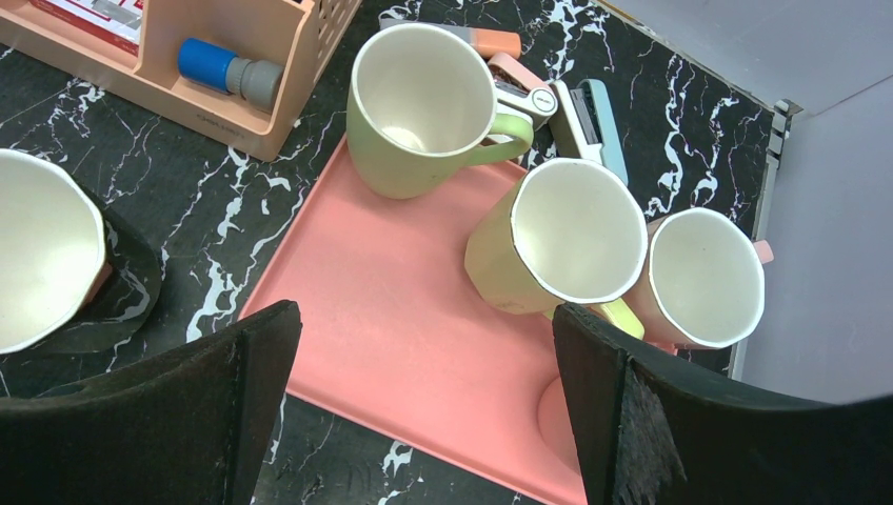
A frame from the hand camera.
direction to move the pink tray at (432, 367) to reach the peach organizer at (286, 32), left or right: left
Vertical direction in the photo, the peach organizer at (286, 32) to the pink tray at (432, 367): down.
